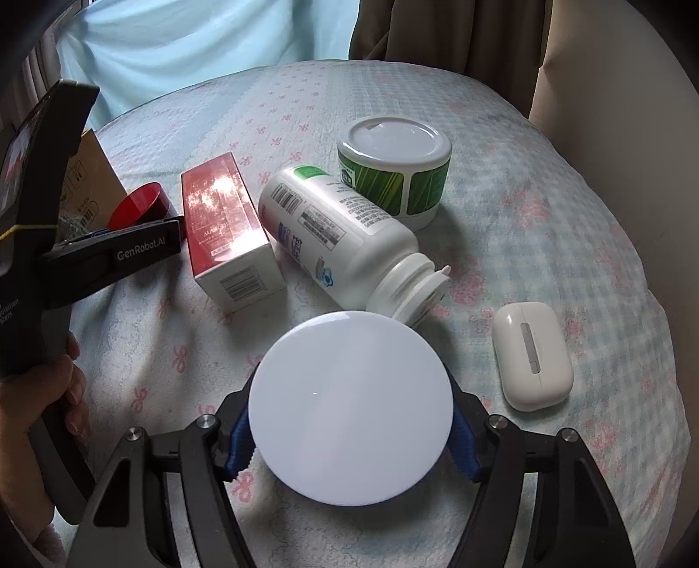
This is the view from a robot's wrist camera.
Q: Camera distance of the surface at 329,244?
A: 11.1 cm
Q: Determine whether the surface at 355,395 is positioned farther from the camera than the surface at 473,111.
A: no
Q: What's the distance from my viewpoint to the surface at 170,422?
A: 10.6 cm
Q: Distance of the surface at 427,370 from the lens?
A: 8.3 cm
